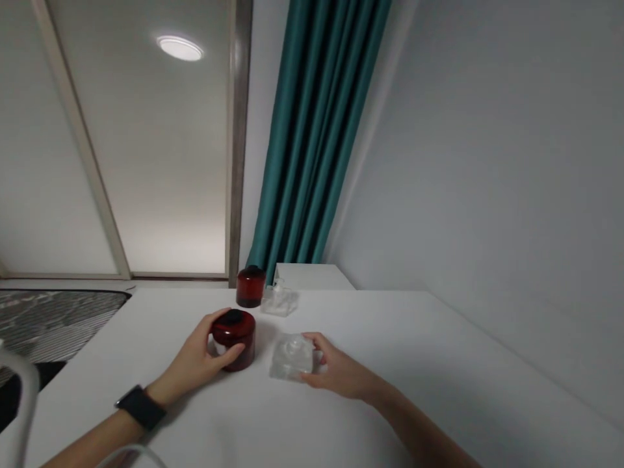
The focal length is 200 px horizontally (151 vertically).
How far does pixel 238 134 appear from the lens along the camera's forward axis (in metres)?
0.993

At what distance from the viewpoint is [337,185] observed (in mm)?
1168

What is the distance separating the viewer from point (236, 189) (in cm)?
117.0

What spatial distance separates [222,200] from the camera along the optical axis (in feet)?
5.428

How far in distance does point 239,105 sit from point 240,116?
0.056 meters

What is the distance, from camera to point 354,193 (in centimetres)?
130.5

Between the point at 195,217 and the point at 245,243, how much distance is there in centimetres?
67.4

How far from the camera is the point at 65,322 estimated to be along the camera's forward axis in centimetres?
53.3

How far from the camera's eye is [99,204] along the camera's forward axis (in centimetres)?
112.6

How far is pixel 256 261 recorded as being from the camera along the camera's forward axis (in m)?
1.337

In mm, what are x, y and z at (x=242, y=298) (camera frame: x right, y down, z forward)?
(-178, 221, 500)

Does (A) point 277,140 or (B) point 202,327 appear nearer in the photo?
(B) point 202,327

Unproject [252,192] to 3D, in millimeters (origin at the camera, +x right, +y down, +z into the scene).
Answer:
(-345, -314, 1143)

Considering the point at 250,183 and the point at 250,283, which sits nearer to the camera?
the point at 250,283

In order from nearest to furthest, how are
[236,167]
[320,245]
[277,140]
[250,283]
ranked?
[250,283] < [277,140] < [236,167] < [320,245]

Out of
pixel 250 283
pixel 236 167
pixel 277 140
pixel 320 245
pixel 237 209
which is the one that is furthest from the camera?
pixel 320 245

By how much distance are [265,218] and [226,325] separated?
92.9 cm

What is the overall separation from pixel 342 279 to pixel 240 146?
47.94 inches

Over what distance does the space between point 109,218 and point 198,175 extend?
0.729 meters

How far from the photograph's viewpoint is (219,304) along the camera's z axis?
1.509m

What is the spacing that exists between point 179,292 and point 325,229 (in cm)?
138.7

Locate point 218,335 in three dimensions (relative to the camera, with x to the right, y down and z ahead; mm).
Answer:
(-155, 225, 315)

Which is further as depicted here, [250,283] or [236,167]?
[236,167]
